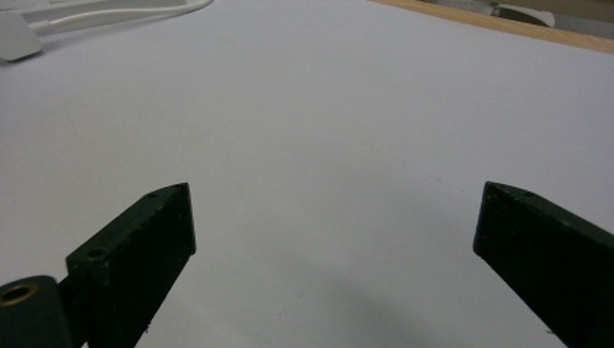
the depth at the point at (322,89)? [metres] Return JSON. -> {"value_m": 0.257}
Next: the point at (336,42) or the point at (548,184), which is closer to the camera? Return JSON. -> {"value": "point at (548,184)"}
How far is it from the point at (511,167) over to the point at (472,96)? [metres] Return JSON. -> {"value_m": 0.078}
